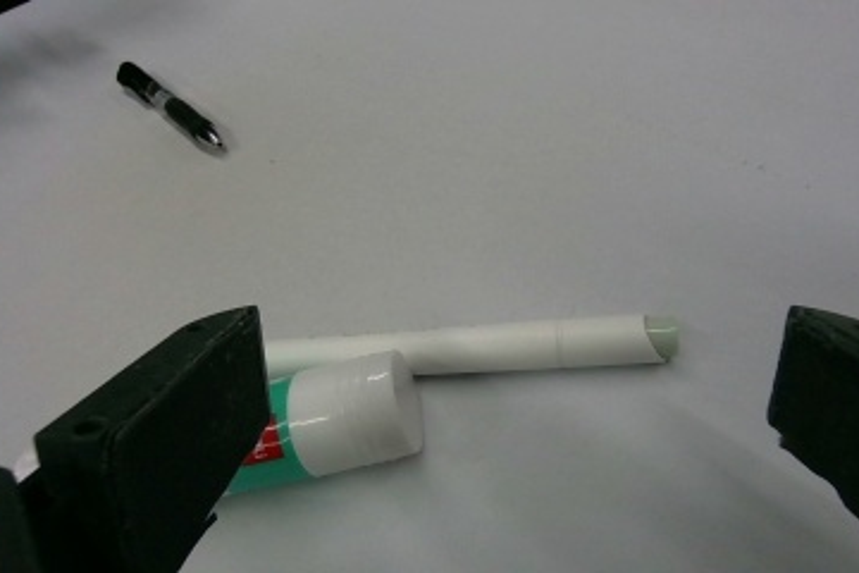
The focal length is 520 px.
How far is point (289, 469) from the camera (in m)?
0.119
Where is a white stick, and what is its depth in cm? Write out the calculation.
Location: (609, 340)
Edges: (470, 328), (473, 371)
Size in the image = √((473 - 470)² + (371 - 328)²) = 43 px
Physical size ≈ 1.2 cm
Distance = focal length · physical size / size in the image = 520 · 1.2 / 43 = 14.5 cm
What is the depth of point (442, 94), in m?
0.233
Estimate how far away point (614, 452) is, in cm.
12.2
